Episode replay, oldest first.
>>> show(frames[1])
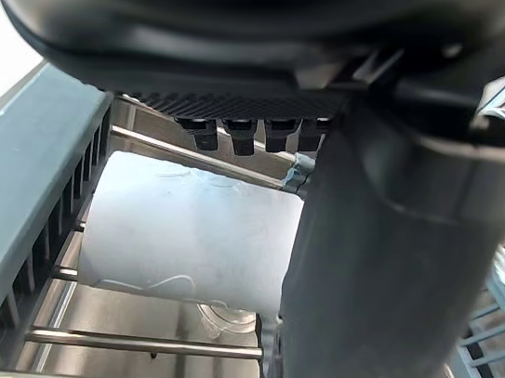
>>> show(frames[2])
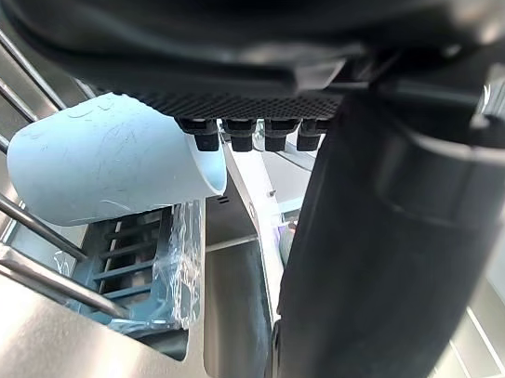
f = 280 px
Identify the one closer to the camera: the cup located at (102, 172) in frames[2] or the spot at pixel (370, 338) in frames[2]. the spot at pixel (370, 338) in frames[2]
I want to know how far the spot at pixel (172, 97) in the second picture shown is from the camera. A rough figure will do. around 61 mm
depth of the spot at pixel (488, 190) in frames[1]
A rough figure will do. around 43 mm
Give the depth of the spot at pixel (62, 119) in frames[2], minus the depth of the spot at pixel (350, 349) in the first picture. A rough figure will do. 99 mm
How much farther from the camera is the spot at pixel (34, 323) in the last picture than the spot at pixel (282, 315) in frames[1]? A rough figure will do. 20 mm
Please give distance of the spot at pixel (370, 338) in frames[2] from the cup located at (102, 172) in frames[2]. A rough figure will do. around 145 mm
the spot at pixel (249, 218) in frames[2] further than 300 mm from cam yes
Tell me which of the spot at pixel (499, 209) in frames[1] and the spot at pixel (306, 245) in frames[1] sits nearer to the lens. the spot at pixel (499, 209) in frames[1]
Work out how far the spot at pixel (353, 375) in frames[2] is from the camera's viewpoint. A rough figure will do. around 63 mm
